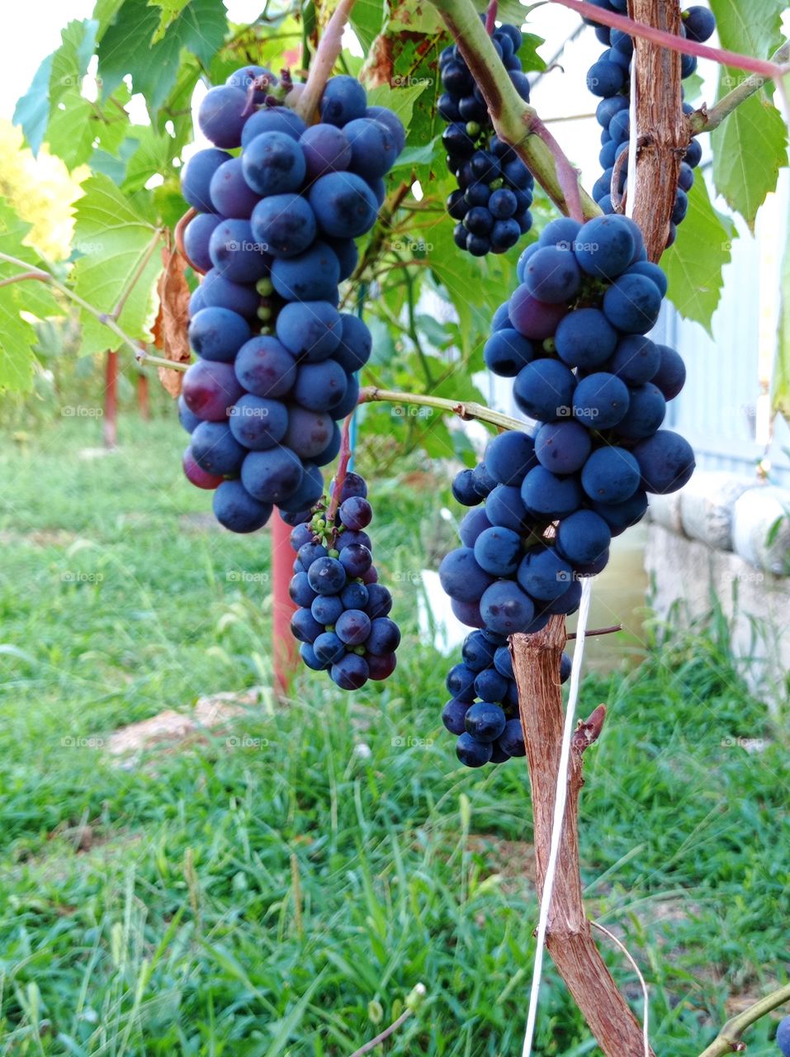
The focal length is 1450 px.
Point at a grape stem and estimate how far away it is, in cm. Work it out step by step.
Position in the image: (442, 405)
Edge pixels: (360, 390), (525, 424)
Apparent size = √((525 − 360)² + (424 − 390)²) = 168 px
Physical size ≈ 7.7 cm
Distance = focal length × physical size ÷ apparent size = 1450 × 7.7 ÷ 168 = 66.5 cm
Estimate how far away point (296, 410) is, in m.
0.518
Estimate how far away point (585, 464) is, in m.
0.566
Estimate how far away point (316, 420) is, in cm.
51.7
